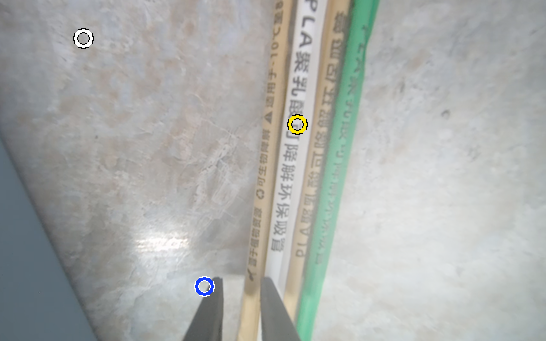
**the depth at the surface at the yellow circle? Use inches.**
About 3.3 in

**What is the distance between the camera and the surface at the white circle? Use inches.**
About 2.9 in

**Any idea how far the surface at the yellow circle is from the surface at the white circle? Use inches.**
About 3.4 in

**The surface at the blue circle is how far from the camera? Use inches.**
About 4.1 in

